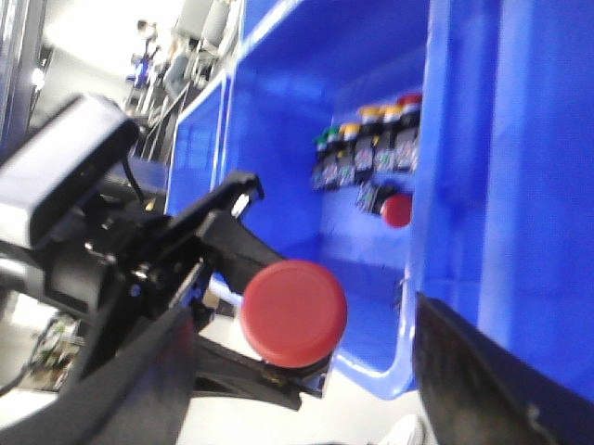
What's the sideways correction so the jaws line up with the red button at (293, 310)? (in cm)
Left: 0.3 centimeters.
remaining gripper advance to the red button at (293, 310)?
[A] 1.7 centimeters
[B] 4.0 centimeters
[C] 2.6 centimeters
B
